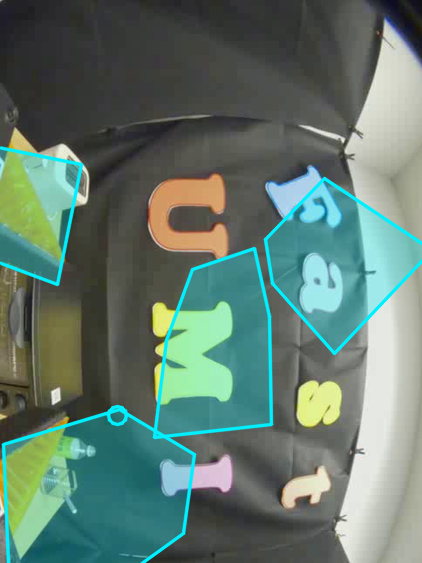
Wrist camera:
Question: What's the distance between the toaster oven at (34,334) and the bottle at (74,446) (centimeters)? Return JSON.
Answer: {"value_cm": 37.2}

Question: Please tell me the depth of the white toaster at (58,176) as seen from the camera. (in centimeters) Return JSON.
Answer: {"value_cm": 55.7}

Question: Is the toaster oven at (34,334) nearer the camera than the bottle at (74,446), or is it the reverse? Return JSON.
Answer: {"value": "toaster oven"}

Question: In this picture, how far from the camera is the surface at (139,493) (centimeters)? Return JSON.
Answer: {"value_cm": 77.8}

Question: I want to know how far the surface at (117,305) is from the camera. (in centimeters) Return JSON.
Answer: {"value_cm": 88.7}

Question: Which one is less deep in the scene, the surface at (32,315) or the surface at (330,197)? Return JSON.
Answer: {"value": "surface at (32,315)"}

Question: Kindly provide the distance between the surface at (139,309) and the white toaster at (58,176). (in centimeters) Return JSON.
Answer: {"value_cm": 52.2}

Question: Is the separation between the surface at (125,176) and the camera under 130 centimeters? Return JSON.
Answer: {"value": true}

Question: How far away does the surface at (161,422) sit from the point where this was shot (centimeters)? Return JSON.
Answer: {"value_cm": 84.7}

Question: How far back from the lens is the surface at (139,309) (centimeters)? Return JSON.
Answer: {"value_cm": 90.1}

